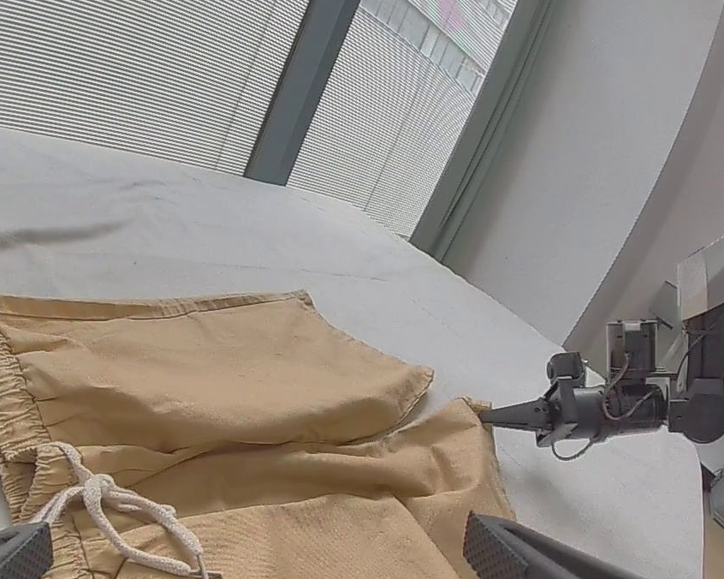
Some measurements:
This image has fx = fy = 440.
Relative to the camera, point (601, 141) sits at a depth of 190.2 cm.
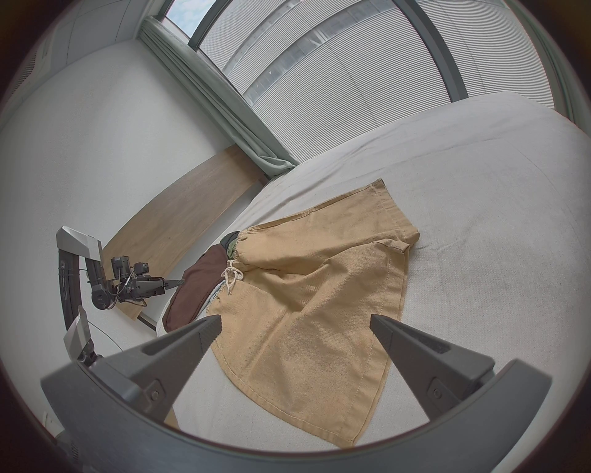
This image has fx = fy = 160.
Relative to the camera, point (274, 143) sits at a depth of 115.5 cm.
